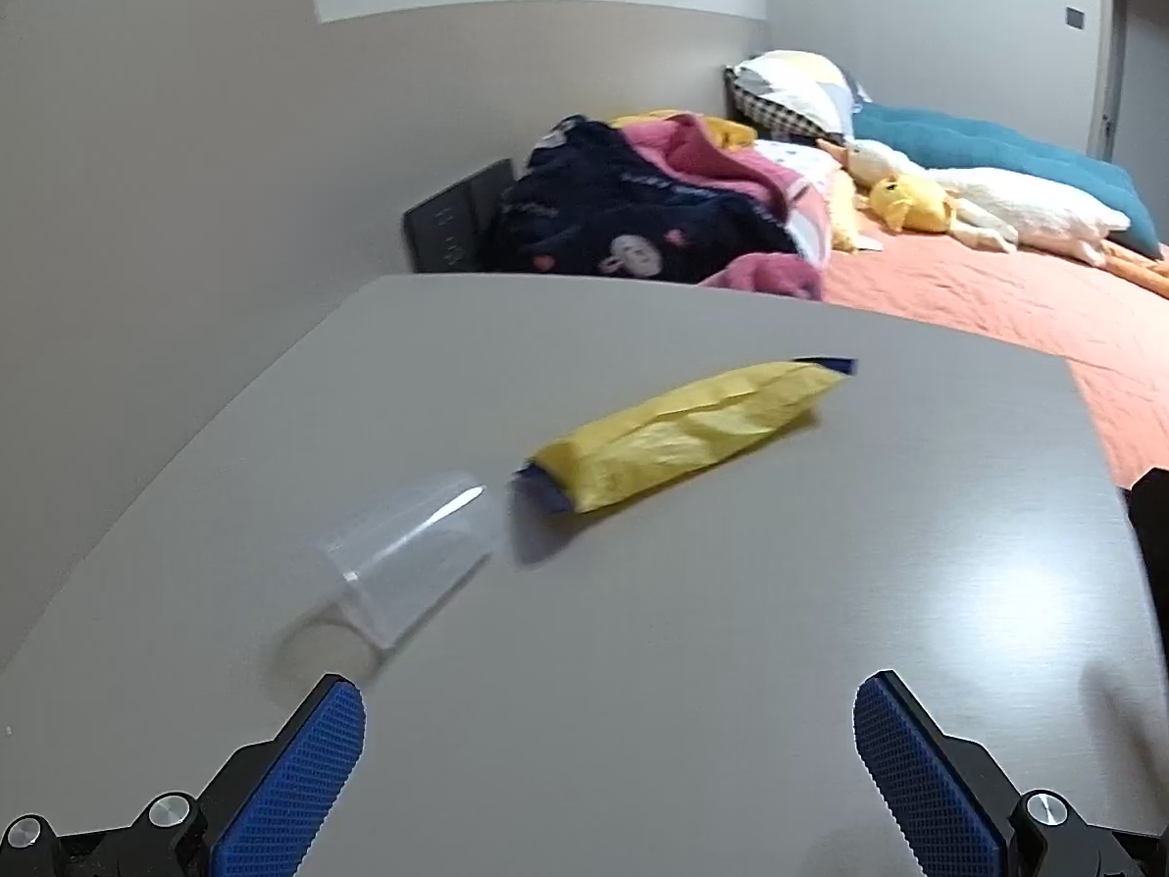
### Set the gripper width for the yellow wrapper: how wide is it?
Approximately 3 centimeters.

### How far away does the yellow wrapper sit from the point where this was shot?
Approximately 22 centimeters.

